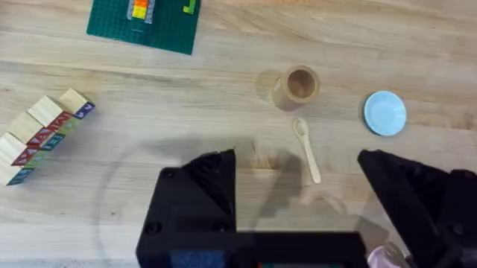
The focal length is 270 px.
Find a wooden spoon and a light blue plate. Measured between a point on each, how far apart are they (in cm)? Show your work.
Wooden spoon: at (307, 149), depth: about 44.8 cm
Light blue plate: at (384, 112), depth: about 47.5 cm
Offset across the image: about 15.6 cm
Depth offset = 47.5 - 44.8 = 2.7 cm
Straight-line distance = sqrt(offset across the image^2 + depth offset^2) = sqrt(15.6^2 + 2.7^2) = 15.8 cm
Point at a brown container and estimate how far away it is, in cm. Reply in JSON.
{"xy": [299, 84], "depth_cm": 43.2}
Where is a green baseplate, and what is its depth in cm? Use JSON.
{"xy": [145, 21], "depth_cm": 36.7}
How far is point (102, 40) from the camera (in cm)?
41.9
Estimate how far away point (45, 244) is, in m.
0.376
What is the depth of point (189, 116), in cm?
42.7
